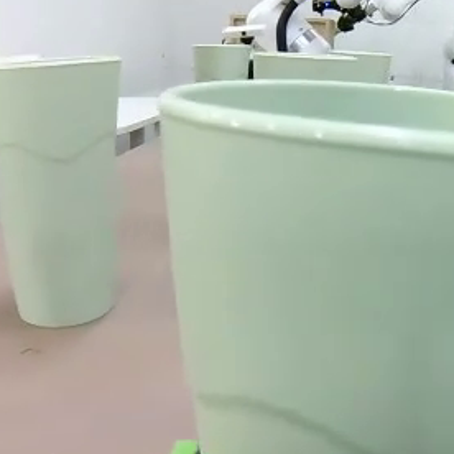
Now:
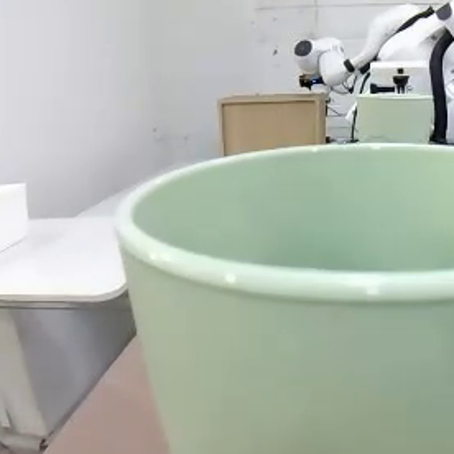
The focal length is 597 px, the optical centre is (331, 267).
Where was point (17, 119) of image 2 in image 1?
[35, 10]
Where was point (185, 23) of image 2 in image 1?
out of view
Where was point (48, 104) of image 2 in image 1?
[65, 4]
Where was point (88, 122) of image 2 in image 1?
[100, 31]
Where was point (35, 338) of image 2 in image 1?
hidden
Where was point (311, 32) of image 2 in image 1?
out of view
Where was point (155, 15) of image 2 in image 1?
out of view
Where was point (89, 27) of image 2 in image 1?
out of view
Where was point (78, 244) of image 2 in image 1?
hidden
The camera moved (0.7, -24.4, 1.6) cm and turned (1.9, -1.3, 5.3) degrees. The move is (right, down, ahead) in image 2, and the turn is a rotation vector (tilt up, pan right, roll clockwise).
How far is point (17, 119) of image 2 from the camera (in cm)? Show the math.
Match in image 1: (35, 10)
Lens distortion: too large to triangulate
Estimated depth ≈ 189.5 cm
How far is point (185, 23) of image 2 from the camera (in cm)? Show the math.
Match in image 1: out of view, so can't triangulate
Estimated depth ≈ 340.8 cm
